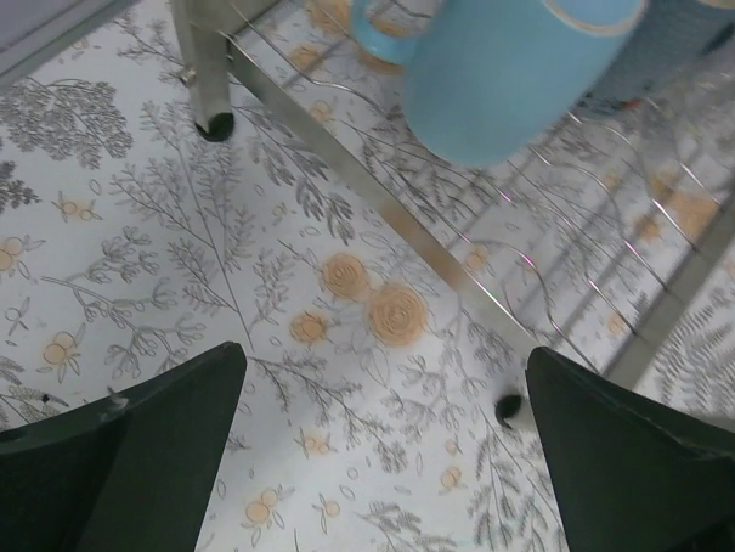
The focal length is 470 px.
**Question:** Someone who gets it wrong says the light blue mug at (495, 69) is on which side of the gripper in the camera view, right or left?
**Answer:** Left

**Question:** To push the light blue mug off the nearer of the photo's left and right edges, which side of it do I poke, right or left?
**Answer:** Left

